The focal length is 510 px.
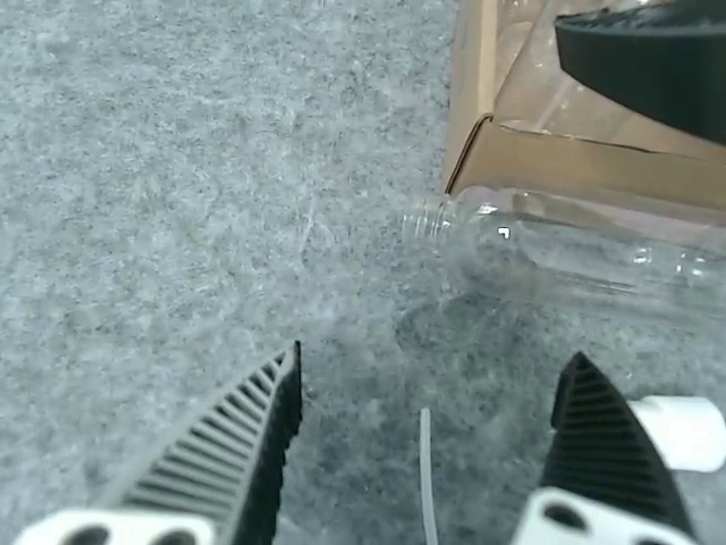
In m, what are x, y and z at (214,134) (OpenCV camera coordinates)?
(-0.071, -0.068, 0.246)

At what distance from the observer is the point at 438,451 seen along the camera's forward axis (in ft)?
0.586

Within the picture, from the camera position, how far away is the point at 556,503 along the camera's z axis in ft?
0.245

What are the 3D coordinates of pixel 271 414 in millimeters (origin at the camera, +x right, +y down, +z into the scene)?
(-18, 28, 103)

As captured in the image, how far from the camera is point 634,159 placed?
0.181 meters

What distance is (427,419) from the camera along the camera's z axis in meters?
0.183

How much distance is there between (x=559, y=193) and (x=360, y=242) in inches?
3.19

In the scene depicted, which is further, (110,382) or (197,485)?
(110,382)

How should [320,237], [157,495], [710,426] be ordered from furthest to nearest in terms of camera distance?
[320,237] → [710,426] → [157,495]

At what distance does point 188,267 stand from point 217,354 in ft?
0.135

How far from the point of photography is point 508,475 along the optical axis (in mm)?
177

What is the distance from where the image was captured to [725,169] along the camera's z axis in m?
0.178

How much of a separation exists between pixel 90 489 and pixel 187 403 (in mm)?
40

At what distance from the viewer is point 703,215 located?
0.184 metres

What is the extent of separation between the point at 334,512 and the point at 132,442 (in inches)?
2.90

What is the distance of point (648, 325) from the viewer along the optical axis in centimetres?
20.1

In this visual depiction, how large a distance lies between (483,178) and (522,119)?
0.026 metres

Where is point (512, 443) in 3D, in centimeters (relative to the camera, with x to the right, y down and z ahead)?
(5.2, 5.9, 18.1)

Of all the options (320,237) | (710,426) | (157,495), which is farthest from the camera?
(320,237)

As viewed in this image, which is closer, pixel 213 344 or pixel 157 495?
pixel 157 495

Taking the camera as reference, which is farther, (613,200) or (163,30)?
(163,30)

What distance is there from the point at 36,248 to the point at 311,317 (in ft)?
0.388

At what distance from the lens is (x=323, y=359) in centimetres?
19.2
